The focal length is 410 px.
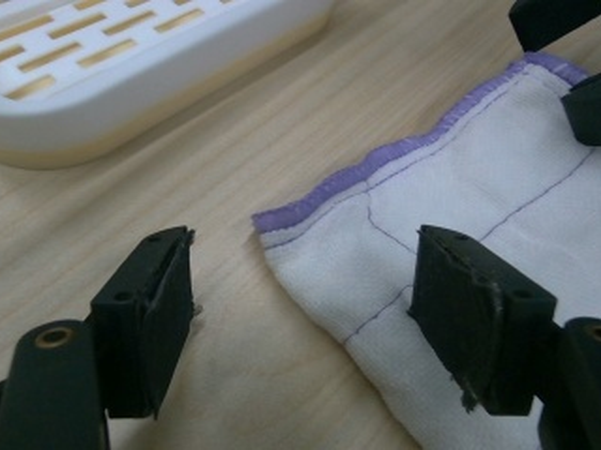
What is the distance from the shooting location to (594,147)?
0.147 meters

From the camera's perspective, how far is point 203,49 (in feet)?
0.438

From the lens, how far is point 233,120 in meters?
0.148

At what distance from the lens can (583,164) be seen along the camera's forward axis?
14.4cm

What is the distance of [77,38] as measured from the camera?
137 millimetres

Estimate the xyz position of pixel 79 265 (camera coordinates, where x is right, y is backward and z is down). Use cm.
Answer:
(-6.3, -11.1, 1.2)

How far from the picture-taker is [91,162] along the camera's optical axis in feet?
0.419

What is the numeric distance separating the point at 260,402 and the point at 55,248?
0.072 m

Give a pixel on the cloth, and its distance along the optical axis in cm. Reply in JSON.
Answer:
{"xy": [523, 216], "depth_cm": 12.9}

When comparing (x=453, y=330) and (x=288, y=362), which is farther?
(x=288, y=362)

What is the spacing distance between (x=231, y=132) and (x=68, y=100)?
54 mm

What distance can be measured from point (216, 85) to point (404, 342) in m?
0.111

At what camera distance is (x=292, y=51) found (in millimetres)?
172

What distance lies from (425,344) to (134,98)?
10.8 centimetres

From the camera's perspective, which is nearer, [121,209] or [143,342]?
[143,342]

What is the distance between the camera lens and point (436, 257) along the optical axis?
0.288ft

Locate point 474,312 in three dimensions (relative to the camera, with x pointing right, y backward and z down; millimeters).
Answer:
(31, -76, 16)

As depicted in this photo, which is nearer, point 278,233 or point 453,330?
point 453,330
